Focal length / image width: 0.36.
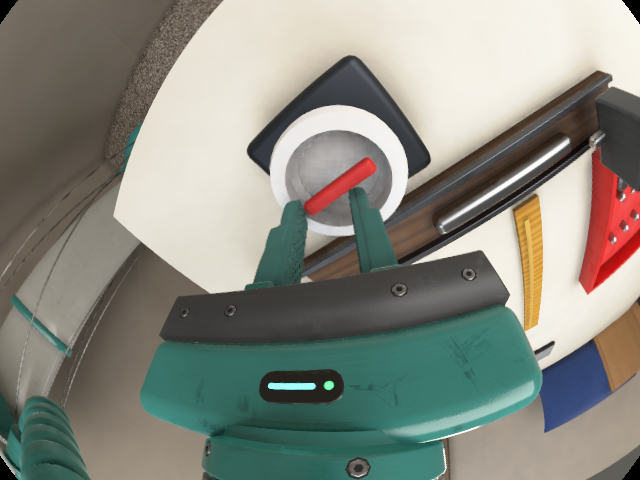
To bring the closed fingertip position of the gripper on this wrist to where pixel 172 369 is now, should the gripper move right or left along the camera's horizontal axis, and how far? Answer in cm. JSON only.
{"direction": "left", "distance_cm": 4.8}

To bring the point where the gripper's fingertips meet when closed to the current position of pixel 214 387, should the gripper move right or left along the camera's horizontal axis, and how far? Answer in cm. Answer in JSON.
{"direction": "left", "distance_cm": 3.1}

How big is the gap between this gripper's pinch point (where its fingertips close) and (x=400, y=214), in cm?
12.5

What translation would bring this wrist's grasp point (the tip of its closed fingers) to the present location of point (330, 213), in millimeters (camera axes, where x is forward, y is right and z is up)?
(24, 3, -1)

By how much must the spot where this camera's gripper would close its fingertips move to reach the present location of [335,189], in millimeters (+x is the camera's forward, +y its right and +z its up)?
(-18, 4, 8)

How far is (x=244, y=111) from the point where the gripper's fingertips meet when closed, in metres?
0.15

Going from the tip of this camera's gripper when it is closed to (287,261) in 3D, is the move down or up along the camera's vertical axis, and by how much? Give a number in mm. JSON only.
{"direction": "down", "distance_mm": 31}

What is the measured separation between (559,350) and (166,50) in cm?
255.8

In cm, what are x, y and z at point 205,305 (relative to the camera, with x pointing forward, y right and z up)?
(7.1, -3.9, -2.2)

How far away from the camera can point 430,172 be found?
237mm

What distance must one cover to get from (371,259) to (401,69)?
0.20 m

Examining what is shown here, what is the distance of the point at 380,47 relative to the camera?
15.9 cm

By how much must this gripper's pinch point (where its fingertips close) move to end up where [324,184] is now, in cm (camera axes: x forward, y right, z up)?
(1.3, -0.1, 1.8)

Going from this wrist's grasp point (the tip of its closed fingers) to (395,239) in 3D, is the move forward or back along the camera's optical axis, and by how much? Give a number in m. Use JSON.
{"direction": "forward", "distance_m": 0.130}

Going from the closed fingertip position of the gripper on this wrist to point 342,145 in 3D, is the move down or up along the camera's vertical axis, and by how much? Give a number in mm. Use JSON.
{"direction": "up", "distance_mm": 41}

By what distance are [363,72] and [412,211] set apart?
15.3cm

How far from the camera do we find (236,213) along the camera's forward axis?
0.973 feet

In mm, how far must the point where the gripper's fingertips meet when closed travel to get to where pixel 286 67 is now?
151

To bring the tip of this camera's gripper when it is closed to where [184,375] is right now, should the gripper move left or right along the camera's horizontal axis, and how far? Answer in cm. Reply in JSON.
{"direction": "left", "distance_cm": 4.2}

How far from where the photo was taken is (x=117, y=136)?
2.973 ft
